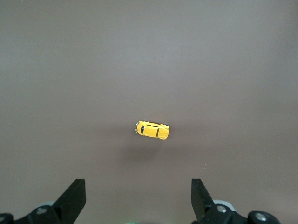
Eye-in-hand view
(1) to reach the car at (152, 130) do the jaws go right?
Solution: yes
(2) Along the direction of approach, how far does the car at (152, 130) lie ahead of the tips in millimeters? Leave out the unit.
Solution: 409
